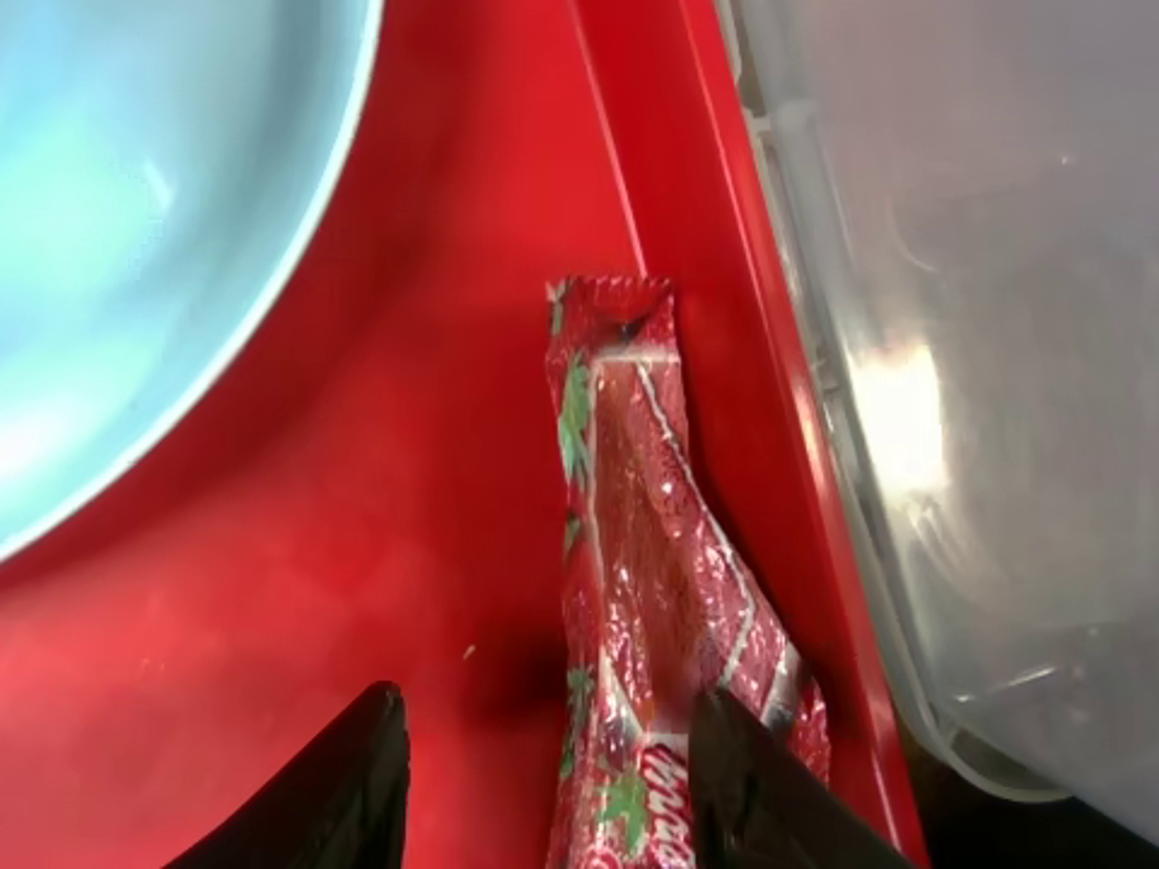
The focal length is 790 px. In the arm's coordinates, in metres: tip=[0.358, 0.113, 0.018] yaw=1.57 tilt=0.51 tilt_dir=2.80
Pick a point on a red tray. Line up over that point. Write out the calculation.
Red tray: at (435, 483)
Where the gripper would land: (514, 664)
Error right in the picture ≈ -0.012 m
Error up in the picture ≈ 0.028 m
Picture right, in the arm's axes = (cos(yaw), sin(yaw)) = (cos(1.57), sin(1.57)) = (0.001, 1.000)
Picture up, in the arm's axes = (-sin(yaw), cos(yaw)) = (-1.000, 0.001)
Move = error right · picture right + error up · picture up = -0.012 · (0.001, 1.000) + 0.028 · (-1.000, 0.001) = (-0.028, -0.012) m
Goal = tip + move = (0.358, 0.113) + (-0.028, -0.012) = (0.330, 0.101) m
Length of the move = √((-0.028)² + (-0.012)²) = 0.030 m
Lined up before the move (within 0.02 m)? 0.030 ≥ 0.02, so no
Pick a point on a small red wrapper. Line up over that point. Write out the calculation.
Small red wrapper: at (643, 556)
Where the gripper would land: (514, 664)
Error right in the picture ≈ 0.017 m
Error up in the picture ≈ 0.018 m
Picture right, in the arm's axes = (cos(yaw), sin(yaw)) = (cos(1.57), sin(1.57)) = (0.001, 1.000)
Picture up, in the arm's axes = (-sin(yaw), cos(yaw)) = (-1.000, 0.001)
Move = error right · picture right + error up · picture up = 0.017 · (0.001, 1.000) + 0.018 · (-1.000, 0.001) = (-0.018, 0.017) m
Goal = tip + move = (0.358, 0.113) + (-0.018, 0.017) = (0.340, 0.130) m
Length of the move = √((-0.018)² + 0.017²) = 0.025 m
Lined up before the move (within 0.02 m)? 0.025 ≥ 0.02, so no
